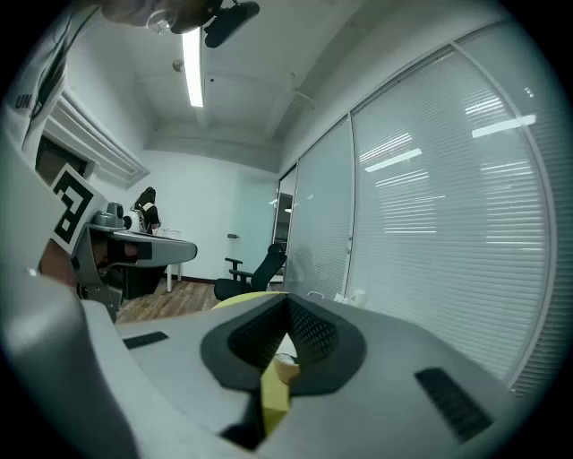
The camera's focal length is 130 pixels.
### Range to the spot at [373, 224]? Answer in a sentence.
The z-distance from the camera to the spot at [373, 224] is 751 millimeters.

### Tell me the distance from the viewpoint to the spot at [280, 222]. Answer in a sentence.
Measured from the camera, the spot at [280, 222] is 2732 millimeters away.

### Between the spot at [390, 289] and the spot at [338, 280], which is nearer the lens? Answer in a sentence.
Depth-wise, of the spot at [338, 280] and the spot at [390, 289], the nearer is the spot at [390, 289].

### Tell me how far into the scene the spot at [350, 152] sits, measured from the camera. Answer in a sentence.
Along the camera's viewing axis, the spot at [350, 152] is 999 millimeters out.

